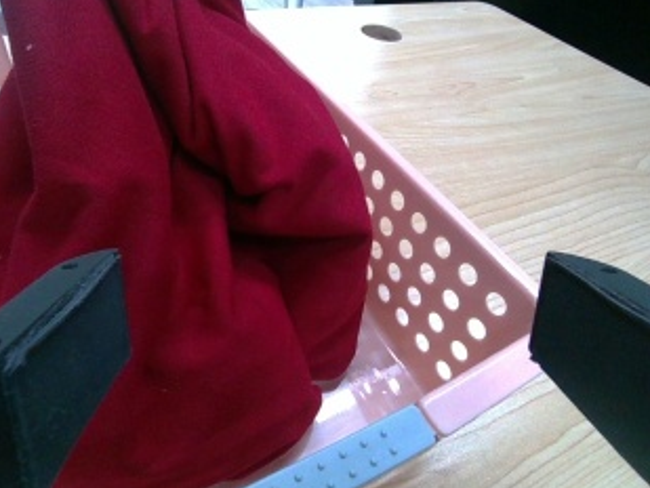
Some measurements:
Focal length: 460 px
is the camera less than 9 inches away from the red cloth near (158, 219)
Not visible? Then just say "unknown". Answer: yes
Distance, the surface at (158, 131) to the basket near (434, 306)? A rough figure will do. Not visible? Then just say "unknown". Answer: 5 inches
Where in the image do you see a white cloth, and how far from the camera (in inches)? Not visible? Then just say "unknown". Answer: unknown
